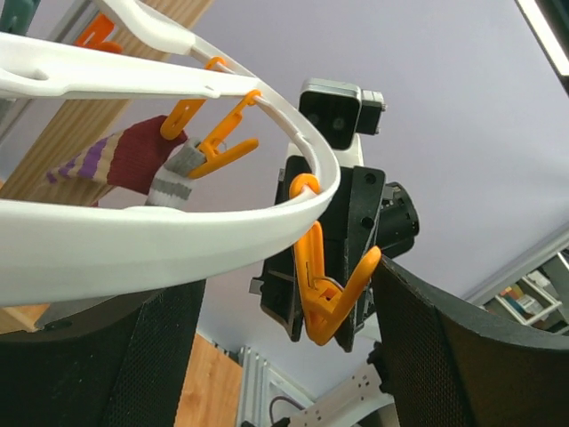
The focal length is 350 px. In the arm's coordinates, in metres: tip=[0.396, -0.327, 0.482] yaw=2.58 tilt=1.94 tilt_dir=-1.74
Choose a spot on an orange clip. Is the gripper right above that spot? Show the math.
Orange clip: pixel (329, 302)
Where the gripper would land: (287, 263)
Offset right in the image ~ 0.021 m
Offset up in the image ~ -0.011 m
Image right, in the arm's axes = (cos(yaw), sin(yaw)) = (cos(2.58), sin(2.58)) = (-0.846, 0.533)
Image up, in the arm's axes = (-sin(yaw), cos(yaw)) = (-0.533, -0.846)
Move = offset right * image right + offset up * image up = 0.021 * (-0.846, 0.533) + (-0.011) * (-0.533, -0.846) = (-0.012, 0.020) m
Target = tip + move = (0.396, -0.327) + (-0.012, 0.020) = (0.384, -0.307) m
Length of the move = sqrt((-0.012)**2 + 0.020**2) = 0.023 m
Lined up (within 0.02 m)? 0.023 >= 0.02, so no
